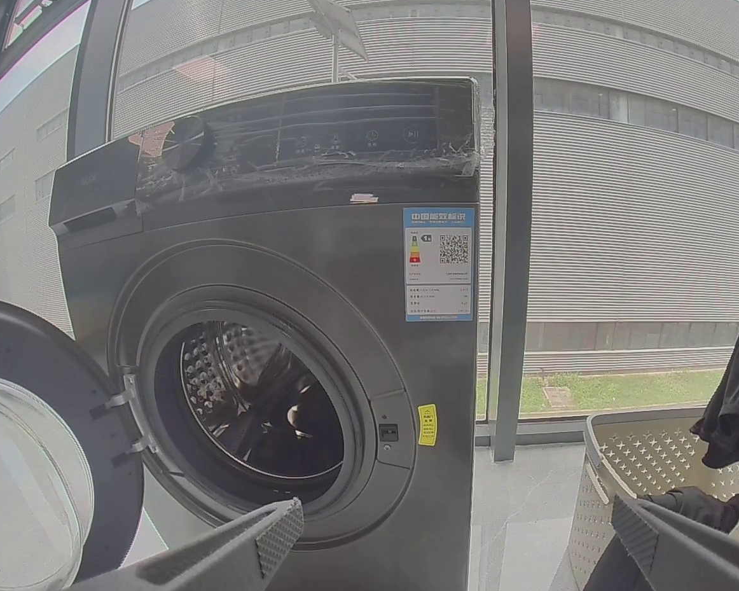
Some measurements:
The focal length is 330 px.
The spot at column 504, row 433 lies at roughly 871 millimeters from the camera.
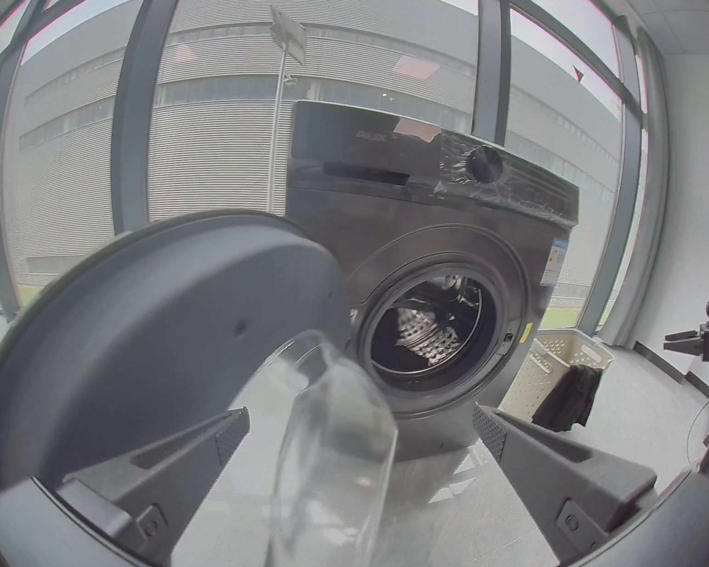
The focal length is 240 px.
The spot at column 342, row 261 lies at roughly 361 millimeters from the camera.
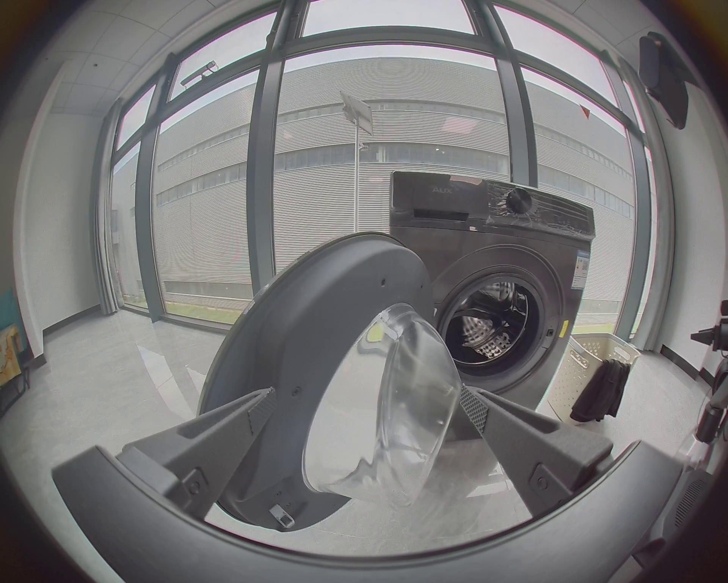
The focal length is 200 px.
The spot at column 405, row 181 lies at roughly 383 millimeters from the camera.
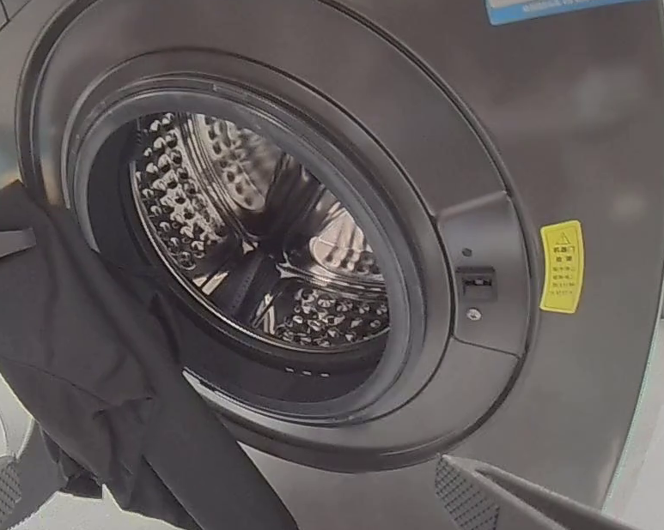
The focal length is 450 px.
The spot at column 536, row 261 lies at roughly 232 millimeters from the camera.
